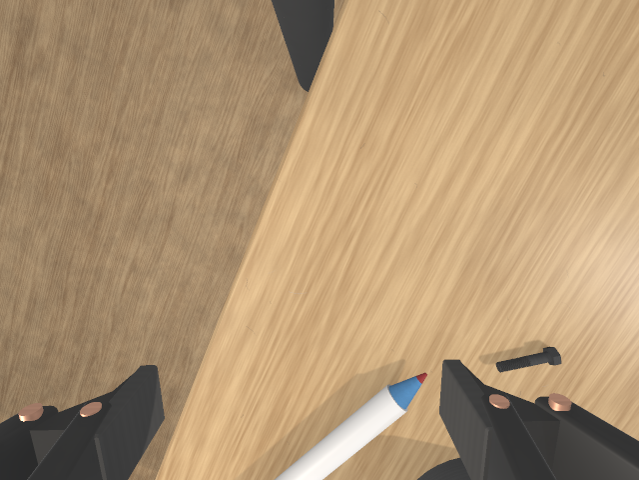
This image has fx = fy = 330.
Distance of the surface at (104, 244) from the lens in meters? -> Roughly 1.02 m.
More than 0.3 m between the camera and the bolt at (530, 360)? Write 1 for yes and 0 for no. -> 0
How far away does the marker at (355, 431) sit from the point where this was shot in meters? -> Roughly 0.19 m.
